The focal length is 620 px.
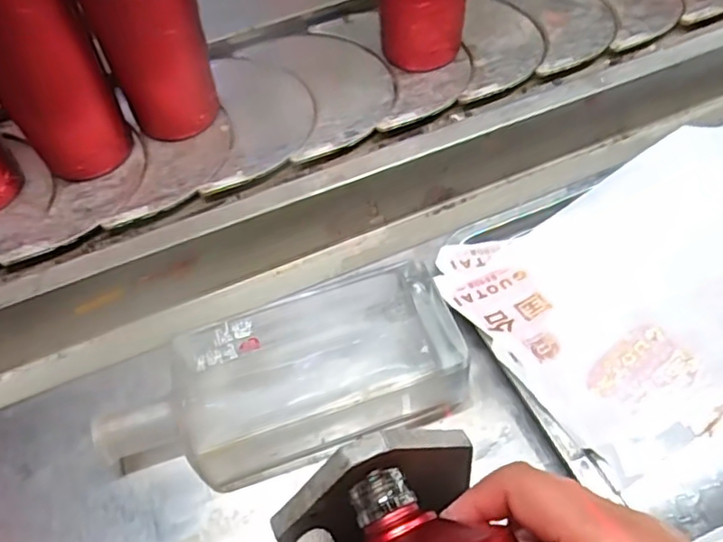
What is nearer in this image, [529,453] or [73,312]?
[529,453]

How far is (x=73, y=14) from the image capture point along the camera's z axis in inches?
17.27

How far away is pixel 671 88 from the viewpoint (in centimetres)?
55.2

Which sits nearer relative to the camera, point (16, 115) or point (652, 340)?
point (652, 340)

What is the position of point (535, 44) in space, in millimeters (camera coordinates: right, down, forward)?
(161, -209, 573)

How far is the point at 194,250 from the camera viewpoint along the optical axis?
0.461 m

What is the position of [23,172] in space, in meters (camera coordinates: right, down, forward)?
(-0.286, -0.083, 0.525)

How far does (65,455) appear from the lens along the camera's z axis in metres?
0.397

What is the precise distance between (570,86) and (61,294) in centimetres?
43.1

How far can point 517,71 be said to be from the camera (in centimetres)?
54.4

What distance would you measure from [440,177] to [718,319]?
227 mm

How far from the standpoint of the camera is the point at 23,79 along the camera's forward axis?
17.18 inches

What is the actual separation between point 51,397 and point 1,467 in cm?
5.2

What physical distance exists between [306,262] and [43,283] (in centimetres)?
19.7

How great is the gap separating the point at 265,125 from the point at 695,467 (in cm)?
40.7

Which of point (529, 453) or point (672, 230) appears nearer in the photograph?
point (529, 453)

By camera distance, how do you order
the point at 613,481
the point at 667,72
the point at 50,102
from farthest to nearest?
the point at 667,72 > the point at 50,102 > the point at 613,481

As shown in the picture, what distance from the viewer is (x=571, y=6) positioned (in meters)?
0.605

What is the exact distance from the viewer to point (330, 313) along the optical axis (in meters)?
0.391

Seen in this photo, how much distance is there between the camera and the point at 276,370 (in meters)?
0.369

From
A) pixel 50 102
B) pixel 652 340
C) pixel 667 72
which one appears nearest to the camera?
pixel 652 340

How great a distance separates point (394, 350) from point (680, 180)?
11.02 inches

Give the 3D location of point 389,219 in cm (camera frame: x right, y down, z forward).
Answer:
(2.3, -4.4, 52.5)
